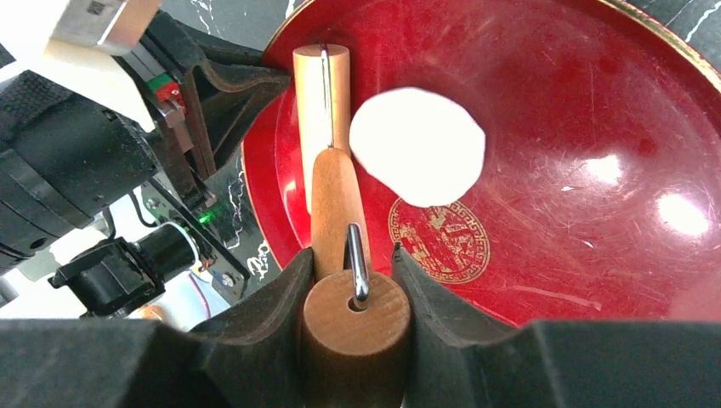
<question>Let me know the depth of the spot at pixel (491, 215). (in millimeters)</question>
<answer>204 mm.</answer>
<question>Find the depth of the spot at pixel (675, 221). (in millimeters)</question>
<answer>155 mm.</answer>
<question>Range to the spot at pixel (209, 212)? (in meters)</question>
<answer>0.419 m.</answer>
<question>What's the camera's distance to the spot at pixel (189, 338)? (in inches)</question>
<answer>1.7 in.</answer>
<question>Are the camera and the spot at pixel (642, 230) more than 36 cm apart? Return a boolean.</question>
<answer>False</answer>
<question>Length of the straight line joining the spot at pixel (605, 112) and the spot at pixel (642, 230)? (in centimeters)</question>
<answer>5.8 cm.</answer>
